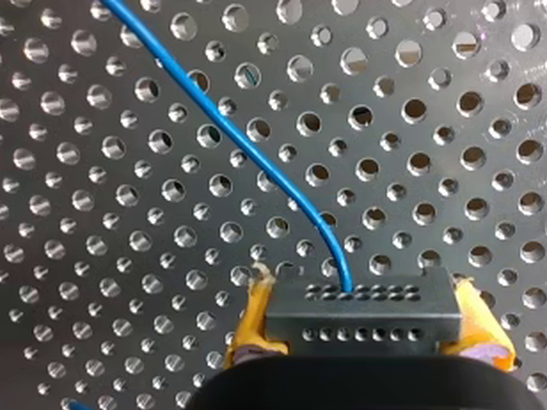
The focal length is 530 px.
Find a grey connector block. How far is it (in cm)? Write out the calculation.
Position in the image: (395, 318)
Edge pixels: (267, 311), (459, 311)
Apparent span = 459 - 267 = 192 px
True span ~ 4.0 cm
Depth = focal length * true span / apparent span = 530 * 4.0 / 192 = 11.0 cm
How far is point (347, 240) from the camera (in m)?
0.22
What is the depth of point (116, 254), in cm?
23.2
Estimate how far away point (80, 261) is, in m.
0.23
